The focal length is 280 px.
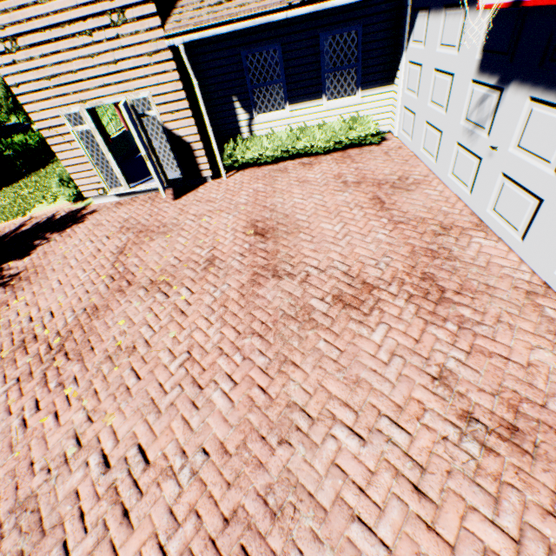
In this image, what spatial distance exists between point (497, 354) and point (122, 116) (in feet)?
46.1

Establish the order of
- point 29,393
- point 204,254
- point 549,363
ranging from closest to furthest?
point 549,363 < point 29,393 < point 204,254

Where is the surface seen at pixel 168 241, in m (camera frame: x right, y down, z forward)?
(-2.45, -0.80, 6.19)

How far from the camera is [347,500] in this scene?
2363mm

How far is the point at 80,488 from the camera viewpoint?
9.30 feet

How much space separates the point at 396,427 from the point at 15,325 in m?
6.47

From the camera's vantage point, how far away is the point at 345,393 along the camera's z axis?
9.91 feet

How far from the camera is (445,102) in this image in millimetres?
5223

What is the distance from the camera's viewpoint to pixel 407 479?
2389 millimetres

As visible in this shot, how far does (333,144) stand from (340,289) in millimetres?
5601

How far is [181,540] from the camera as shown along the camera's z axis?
2381 millimetres

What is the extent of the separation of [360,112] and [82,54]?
23.1ft

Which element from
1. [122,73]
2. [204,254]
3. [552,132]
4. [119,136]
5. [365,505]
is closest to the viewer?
[365,505]

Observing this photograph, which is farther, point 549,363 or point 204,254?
point 204,254

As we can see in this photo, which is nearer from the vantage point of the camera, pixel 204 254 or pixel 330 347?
pixel 330 347

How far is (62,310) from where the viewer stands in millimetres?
5117

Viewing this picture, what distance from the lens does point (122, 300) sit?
16.3ft

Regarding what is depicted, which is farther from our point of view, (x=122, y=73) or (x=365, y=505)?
(x=122, y=73)

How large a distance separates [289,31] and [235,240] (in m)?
5.56

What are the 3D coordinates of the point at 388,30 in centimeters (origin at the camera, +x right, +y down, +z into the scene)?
(273, -608, 684)

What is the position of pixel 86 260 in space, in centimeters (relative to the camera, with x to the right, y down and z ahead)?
(-438, -41, 635)

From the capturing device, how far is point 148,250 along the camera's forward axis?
20.0ft

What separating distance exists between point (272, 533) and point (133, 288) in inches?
171
